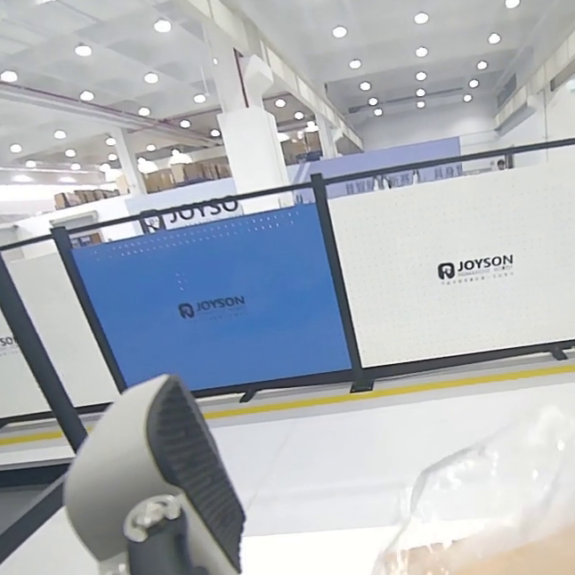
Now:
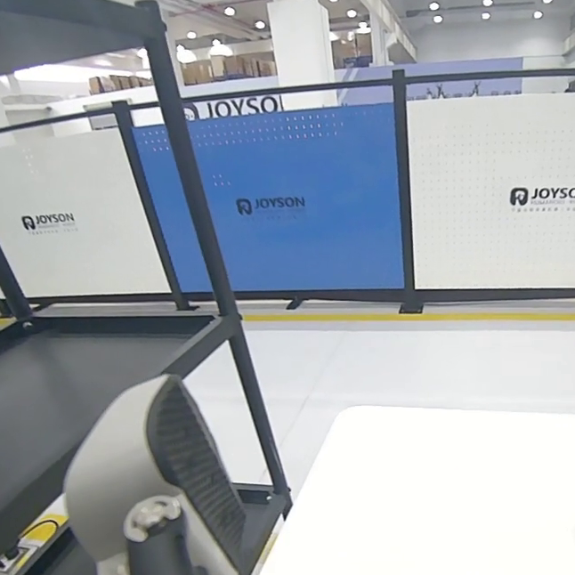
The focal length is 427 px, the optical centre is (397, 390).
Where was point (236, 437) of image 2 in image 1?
hidden
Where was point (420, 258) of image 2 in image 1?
[363, 338]
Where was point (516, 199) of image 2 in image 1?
[444, 274]
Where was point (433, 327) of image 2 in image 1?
[383, 403]
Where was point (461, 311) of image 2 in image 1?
[411, 383]
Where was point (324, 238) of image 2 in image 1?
[269, 330]
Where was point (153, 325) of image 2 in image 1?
[20, 477]
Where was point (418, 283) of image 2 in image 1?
[365, 362]
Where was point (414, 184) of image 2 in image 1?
[347, 271]
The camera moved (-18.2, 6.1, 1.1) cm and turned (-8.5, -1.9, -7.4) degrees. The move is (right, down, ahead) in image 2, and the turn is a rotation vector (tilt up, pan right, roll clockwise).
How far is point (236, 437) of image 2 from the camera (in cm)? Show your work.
Same point in image 1: hidden, so can't triangulate
Depth by eye ≈ 160.7 cm
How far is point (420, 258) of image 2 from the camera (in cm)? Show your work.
Same point in image 1: (363, 338)
Lens distortion: small
Without the rotation = (363, 338) rotated by (8.5, 1.9, 7.4) degrees = (388, 269)
Disparity in x = 388 − 420 = -32 px
Pixels from centre = 388 − 397 = -9 px
Depth = (focal length × move right − pixels from centre × move ahead) / disparity = (427 × (-18.2) − (-9) × 1.1) / (-32) = (-7771.4 − (-9.9)) / (-32) = -7761.5 / (-32) = 242.5 cm
